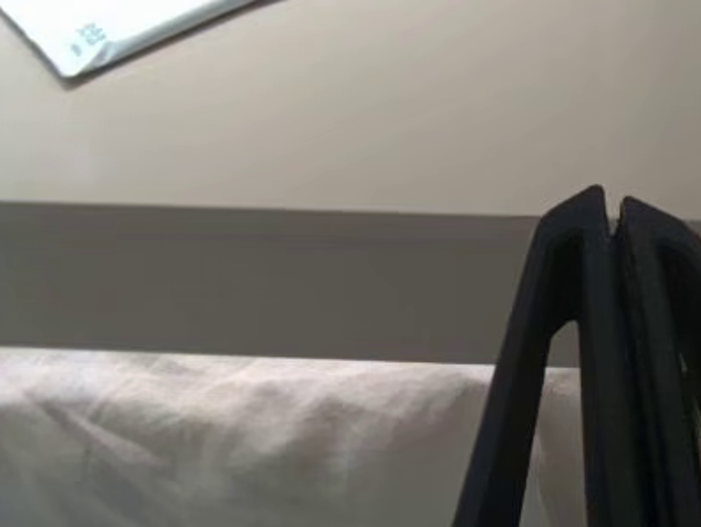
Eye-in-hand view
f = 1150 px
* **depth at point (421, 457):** 764 mm
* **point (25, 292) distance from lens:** 526 mm
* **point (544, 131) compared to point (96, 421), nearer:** Point (544, 131)
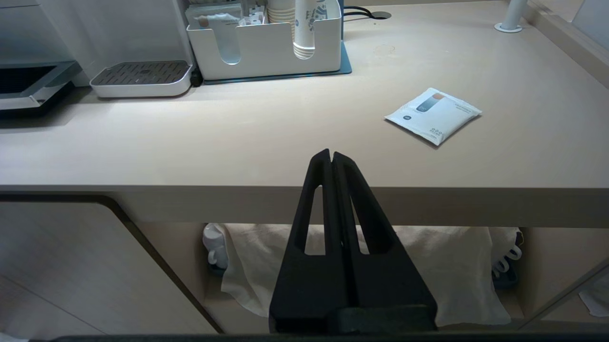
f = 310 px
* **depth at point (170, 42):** 617 mm
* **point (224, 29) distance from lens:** 561 mm
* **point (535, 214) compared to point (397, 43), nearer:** Point (535, 214)
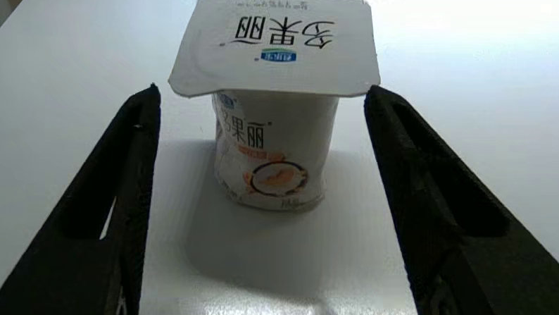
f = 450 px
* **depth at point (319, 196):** 169 mm
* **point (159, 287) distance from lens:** 144 mm
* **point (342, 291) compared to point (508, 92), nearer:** Point (342, 291)
